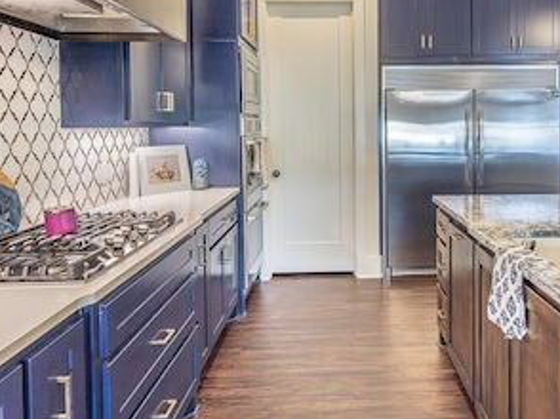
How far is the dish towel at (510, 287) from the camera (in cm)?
149.3
